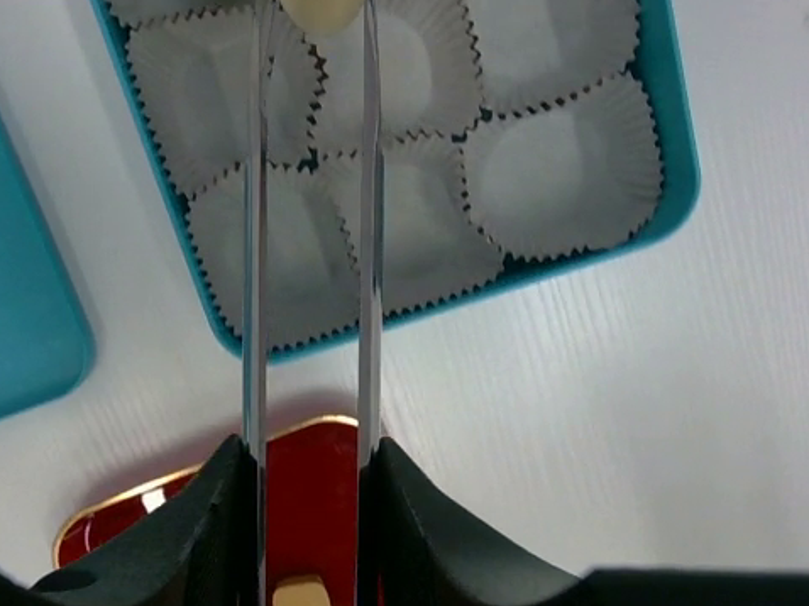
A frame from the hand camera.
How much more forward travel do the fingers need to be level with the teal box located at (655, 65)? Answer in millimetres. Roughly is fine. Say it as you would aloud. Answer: One hundred fifty-five millimetres
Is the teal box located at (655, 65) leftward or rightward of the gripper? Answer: Right
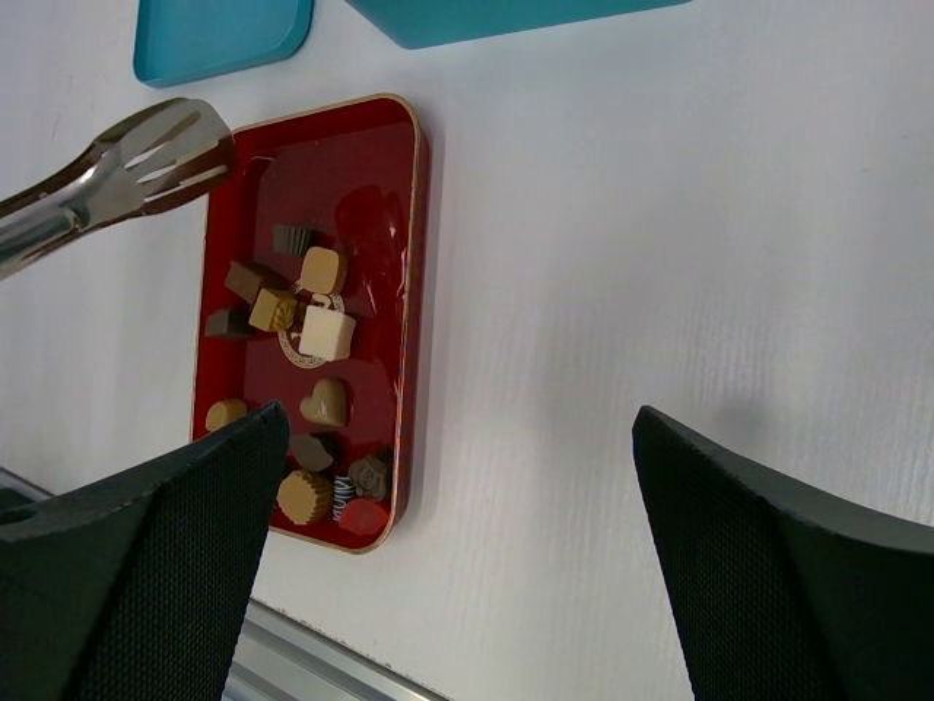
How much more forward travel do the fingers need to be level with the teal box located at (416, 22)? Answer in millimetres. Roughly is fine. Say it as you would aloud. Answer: Two hundred twenty-four millimetres
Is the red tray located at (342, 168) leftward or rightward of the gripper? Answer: Left
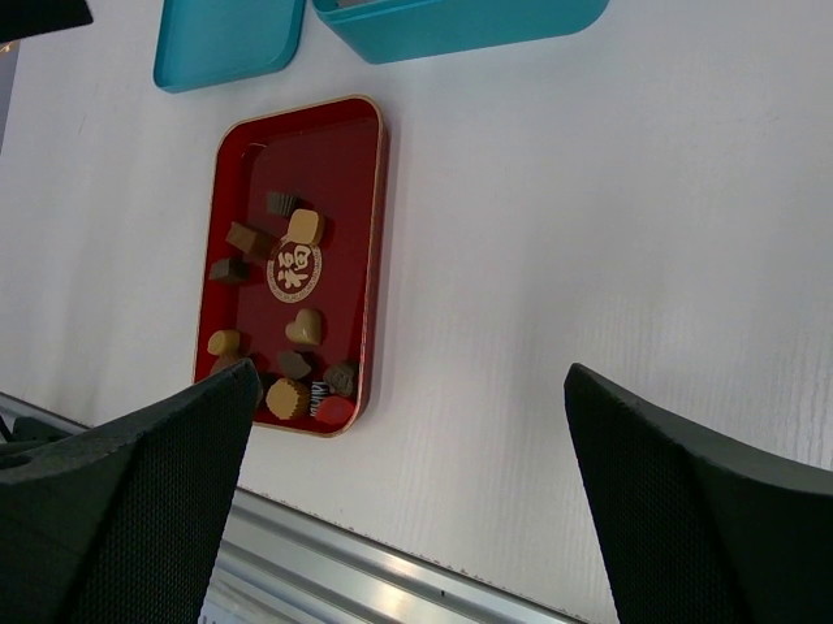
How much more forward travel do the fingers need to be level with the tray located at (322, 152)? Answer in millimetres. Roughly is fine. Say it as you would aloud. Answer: Two hundred sixty-four millimetres
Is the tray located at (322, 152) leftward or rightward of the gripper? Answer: Left
